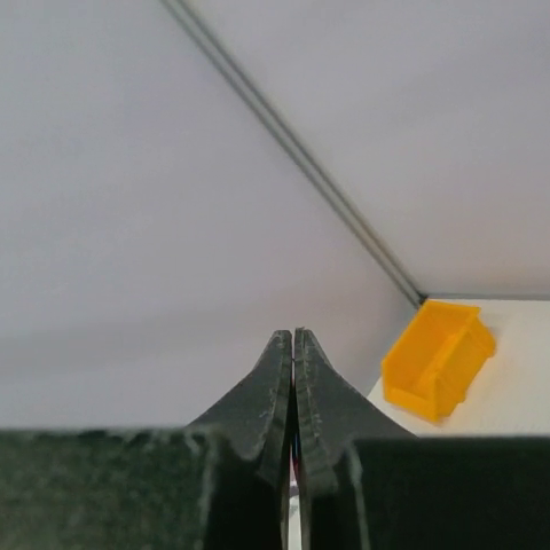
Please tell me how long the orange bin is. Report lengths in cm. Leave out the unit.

18.8

